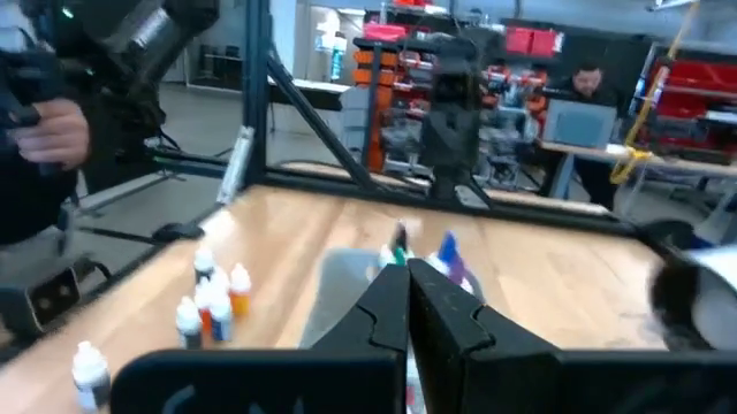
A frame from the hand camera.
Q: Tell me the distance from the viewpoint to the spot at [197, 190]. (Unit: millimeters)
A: 2875 mm
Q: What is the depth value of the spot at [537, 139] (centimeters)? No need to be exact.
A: 220 cm
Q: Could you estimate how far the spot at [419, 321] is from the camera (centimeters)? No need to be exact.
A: 9 cm
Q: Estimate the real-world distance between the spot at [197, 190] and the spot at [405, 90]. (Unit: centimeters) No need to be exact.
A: 176 cm
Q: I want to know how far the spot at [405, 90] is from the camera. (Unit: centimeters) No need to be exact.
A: 231 cm
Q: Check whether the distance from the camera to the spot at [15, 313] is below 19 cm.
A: no
